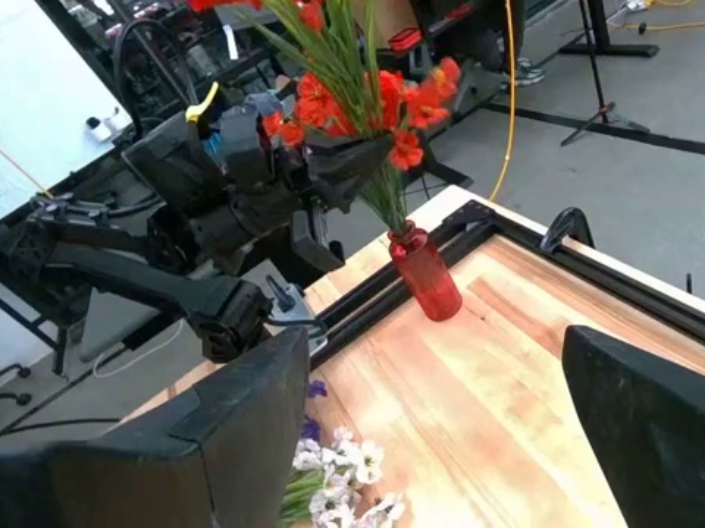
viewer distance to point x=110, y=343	0.88 metres.
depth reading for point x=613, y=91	2.48 metres.
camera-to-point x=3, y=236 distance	2.86 metres.
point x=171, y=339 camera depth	2.71 metres.
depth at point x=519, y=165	2.40 metres.
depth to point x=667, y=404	0.07 metres.
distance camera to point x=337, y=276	0.78 metres.
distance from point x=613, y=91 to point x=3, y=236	3.49 metres.
